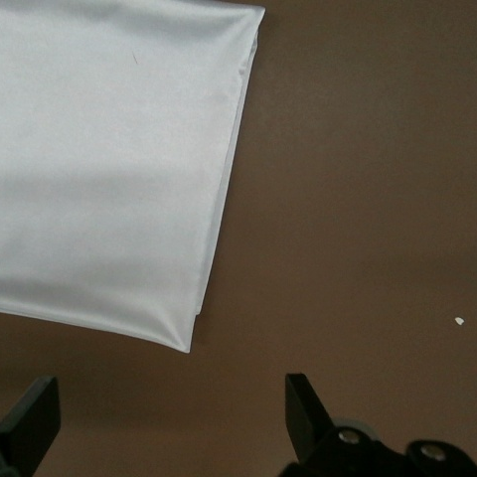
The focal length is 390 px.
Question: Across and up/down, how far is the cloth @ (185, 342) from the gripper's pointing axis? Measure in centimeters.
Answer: 0.2 cm left; 8.3 cm down

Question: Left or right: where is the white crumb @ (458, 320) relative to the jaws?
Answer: right

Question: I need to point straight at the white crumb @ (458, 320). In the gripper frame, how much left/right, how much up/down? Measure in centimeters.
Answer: 30.4 cm right; 6.0 cm down

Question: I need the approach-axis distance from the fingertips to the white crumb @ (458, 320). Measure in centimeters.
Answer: around 25.5 cm

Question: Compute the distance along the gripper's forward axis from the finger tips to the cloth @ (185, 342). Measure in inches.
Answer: around 10.0 in

